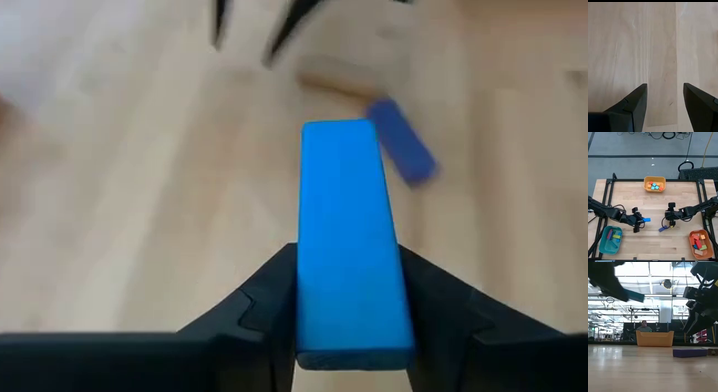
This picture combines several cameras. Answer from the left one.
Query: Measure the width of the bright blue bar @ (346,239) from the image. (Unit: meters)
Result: 0.025 meters.
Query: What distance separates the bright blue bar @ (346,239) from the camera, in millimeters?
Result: 90 millimeters.
